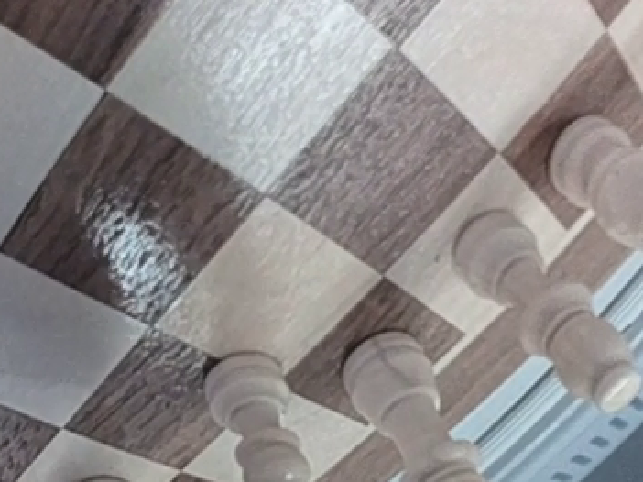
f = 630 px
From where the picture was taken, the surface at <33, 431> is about 10.8 cm away.
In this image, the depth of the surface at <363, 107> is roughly 9.4 cm.
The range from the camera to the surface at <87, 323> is 9.9 cm.
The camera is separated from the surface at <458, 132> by 10.3 cm.
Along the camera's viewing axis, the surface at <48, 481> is 11.7 cm out.
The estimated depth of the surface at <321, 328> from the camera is 11.6 cm.
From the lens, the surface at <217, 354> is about 11.2 cm away.
